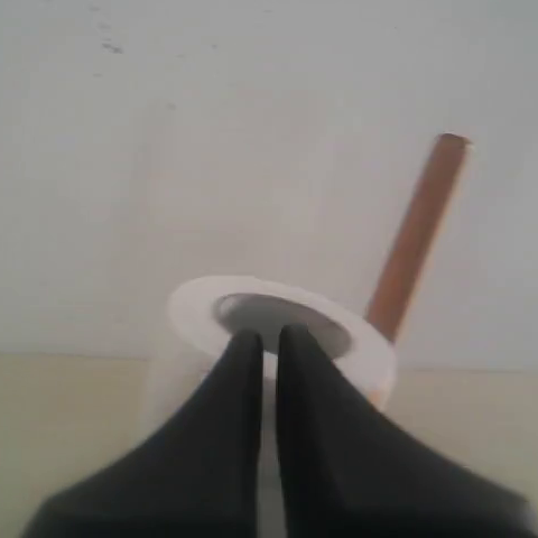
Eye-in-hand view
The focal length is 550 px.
Q1. By how much, and which way, is the wooden holder at (418, 235) off to the side of the gripper?
A1. 9.2 cm to the right to line up with the wooden holder at (418, 235).

Q2. Tell me how much farther the gripper must advance to line up with the wooden holder at (418, 235).
A2. 22.6 cm more.

